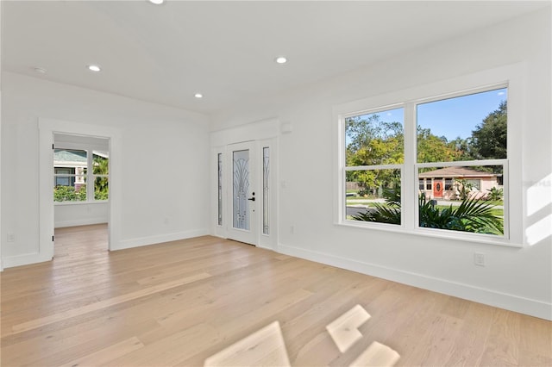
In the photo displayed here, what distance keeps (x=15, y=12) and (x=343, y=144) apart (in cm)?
385

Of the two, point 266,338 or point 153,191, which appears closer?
point 266,338

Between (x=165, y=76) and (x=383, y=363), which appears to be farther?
(x=165, y=76)

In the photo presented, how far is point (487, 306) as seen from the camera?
270cm

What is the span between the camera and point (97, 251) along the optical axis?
16.0 feet

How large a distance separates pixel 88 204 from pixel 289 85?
7.20 meters

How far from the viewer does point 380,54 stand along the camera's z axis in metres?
3.36

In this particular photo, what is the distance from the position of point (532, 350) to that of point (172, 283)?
3390 mm

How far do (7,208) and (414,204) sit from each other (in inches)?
221

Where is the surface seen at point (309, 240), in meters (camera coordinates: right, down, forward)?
(0.53, 0.91, 4.34)

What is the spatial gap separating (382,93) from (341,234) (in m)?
1.99

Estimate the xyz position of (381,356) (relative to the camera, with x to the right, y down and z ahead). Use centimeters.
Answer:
(75, 122, 193)

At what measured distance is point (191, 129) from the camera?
609cm

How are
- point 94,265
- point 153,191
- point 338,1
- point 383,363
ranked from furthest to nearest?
1. point 153,191
2. point 94,265
3. point 338,1
4. point 383,363

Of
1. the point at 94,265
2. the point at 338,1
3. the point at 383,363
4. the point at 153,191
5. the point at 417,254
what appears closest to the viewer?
the point at 383,363

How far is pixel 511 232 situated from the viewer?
8.62 ft

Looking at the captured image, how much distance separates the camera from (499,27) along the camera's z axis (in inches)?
107

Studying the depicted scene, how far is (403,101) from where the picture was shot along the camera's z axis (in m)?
3.34

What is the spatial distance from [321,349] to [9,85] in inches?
209

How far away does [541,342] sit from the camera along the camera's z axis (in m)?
2.09

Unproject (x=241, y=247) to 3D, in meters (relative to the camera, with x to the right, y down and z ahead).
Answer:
(-0.64, 1.21, 5.13)

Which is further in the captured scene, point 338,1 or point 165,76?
point 165,76

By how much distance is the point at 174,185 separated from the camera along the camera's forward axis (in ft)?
19.1
